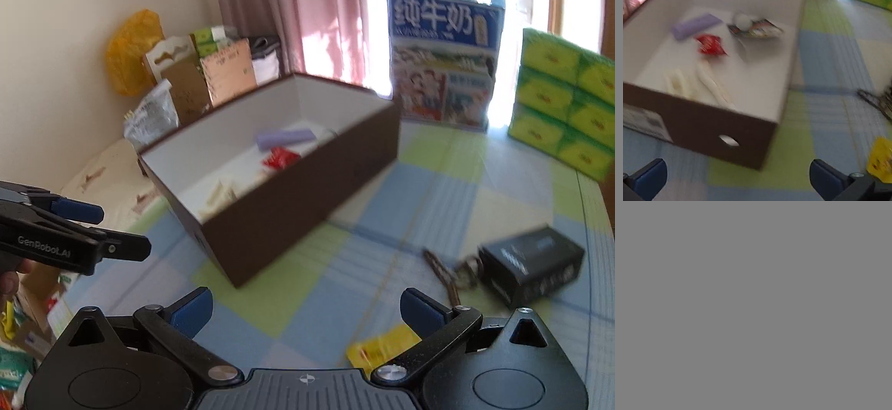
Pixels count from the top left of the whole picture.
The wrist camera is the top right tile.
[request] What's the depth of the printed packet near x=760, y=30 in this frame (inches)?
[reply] I'd say 17.5 inches.
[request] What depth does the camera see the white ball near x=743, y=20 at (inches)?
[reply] Looks like 17.5 inches.
